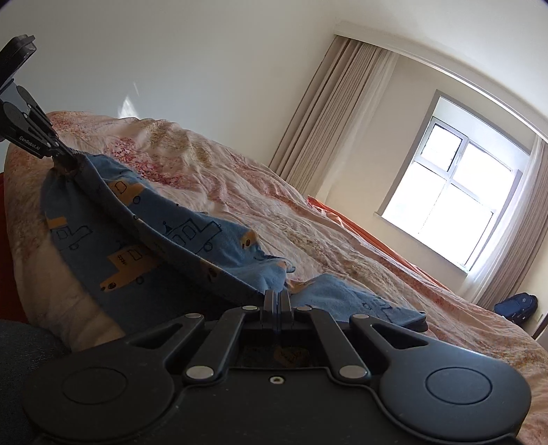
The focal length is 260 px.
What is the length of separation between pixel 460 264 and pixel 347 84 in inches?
98.35

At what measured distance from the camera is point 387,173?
2.616 meters

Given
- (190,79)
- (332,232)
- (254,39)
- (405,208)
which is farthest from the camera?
(405,208)

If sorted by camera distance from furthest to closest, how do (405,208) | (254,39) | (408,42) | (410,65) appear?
1. (405,208)
2. (410,65)
3. (408,42)
4. (254,39)

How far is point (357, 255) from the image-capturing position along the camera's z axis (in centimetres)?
58.8

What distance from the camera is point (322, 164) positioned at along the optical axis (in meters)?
2.764

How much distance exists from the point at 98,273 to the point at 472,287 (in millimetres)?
3002

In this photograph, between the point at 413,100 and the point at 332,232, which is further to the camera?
the point at 413,100

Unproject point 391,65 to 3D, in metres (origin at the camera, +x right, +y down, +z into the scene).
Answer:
(1.331, -1.829, 2.380)

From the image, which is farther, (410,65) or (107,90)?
(410,65)

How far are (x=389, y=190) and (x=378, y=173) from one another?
0.714 feet

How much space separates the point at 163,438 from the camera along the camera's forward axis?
0.032 meters

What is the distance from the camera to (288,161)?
116.53 inches

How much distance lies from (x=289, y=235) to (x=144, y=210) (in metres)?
0.275

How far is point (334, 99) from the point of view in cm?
267.3

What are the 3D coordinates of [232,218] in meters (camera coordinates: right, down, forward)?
(-0.072, -0.008, 0.444)

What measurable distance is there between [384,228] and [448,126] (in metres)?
1.793

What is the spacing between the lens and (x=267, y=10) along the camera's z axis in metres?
1.654

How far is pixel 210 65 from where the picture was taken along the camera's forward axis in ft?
5.350

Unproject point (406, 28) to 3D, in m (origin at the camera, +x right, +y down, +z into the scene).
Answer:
(1.387, -2.083, 1.917)

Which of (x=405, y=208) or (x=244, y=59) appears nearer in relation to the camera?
(x=244, y=59)

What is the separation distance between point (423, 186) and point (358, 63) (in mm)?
1752

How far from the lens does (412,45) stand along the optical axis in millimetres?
2094
